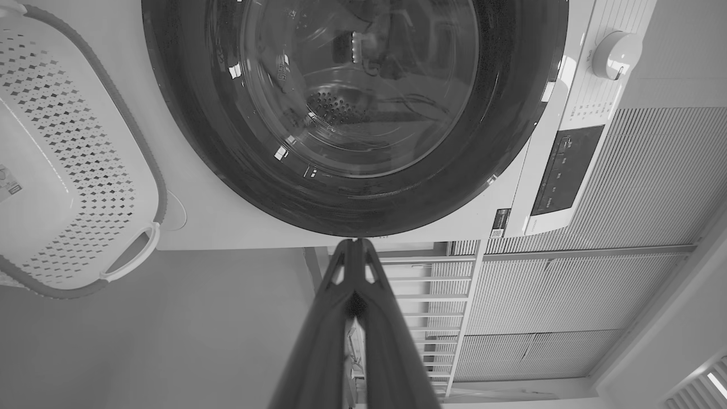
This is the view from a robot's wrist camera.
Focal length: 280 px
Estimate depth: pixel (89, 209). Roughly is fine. 42 cm
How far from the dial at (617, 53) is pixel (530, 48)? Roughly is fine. 13 cm
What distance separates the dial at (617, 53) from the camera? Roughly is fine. 33 cm
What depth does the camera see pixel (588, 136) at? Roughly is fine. 40 cm
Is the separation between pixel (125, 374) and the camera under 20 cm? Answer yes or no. no
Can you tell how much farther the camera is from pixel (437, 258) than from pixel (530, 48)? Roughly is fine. 135 cm
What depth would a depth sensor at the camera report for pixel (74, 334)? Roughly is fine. 40 cm
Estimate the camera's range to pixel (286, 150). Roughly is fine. 42 cm
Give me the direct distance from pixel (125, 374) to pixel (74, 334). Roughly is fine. 13 cm
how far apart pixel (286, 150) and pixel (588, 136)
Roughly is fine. 45 cm
